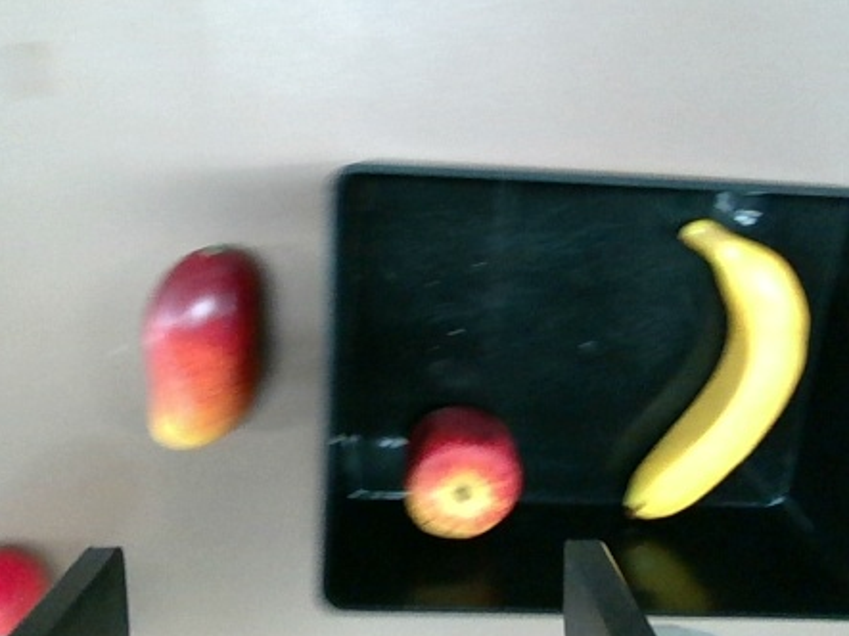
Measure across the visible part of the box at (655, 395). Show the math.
Actual size: about 24.8 cm
Endpoints: (647, 609), (665, 180)
Size in pixels = sqrt((665 - 647)^2 + (609 - 180)^2) = 429 px
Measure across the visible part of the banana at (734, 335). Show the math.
Actual size: about 16.7 cm
Endpoints: (701, 499), (754, 242)
Size in pixels = sqrt((754 - 701)^2 + (499 - 242)^2) = 262 px
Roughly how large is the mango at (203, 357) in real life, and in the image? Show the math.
Actual size: about 11.1 cm
Endpoints: (203, 249), (203, 443)
Size in pixels = 443 - 249 = 194 px
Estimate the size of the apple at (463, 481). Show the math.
Actual size: about 7.6 cm
Endpoints: (463, 408), (463, 539)
Size in pixels = 539 - 408 = 131 px
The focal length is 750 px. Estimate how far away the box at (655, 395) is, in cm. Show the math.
Depth = focal length * actual size / size in pixels = 750 * 24.8 / 429 = 43.4 cm
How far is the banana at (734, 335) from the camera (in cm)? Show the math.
Depth = focal length * actual size / size in pixels = 750 * 16.7 / 262 = 47.8 cm
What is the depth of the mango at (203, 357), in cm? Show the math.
Depth = focal length * actual size / size in pixels = 750 * 11.1 / 194 = 42.9 cm
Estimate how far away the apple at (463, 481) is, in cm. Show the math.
Depth = focal length * actual size / size in pixels = 750 * 7.6 / 131 = 43.5 cm
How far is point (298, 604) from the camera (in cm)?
51.6
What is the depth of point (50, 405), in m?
0.465
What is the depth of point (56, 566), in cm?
49.9
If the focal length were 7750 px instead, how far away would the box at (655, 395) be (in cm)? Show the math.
Depth = focal length * actual size / size in pixels = 7750 * 24.8 / 429 = 448.0 cm
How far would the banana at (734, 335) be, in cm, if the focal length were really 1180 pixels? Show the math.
Depth = focal length * actual size / size in pixels = 1180 * 16.7 / 262 = 75.2 cm
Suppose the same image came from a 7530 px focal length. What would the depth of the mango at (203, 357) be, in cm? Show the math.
Depth = focal length * actual size / size in pixels = 7530 * 11.1 / 194 = 430.8 cm
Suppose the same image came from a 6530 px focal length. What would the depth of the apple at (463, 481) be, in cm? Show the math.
Depth = focal length * actual size / size in pixels = 6530 * 7.6 / 131 = 378.8 cm
